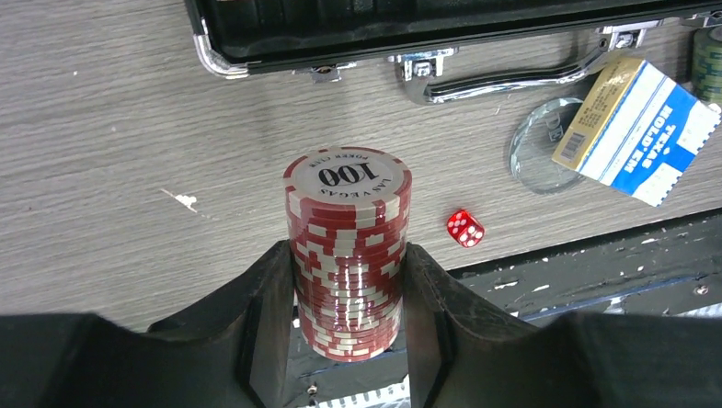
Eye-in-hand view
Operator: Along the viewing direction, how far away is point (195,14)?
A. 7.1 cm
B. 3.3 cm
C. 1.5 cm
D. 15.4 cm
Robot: D
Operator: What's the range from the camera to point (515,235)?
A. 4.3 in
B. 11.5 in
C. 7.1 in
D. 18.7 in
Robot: B
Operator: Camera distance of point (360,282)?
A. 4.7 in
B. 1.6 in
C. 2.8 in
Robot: A
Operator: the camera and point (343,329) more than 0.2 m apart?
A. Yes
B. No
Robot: B
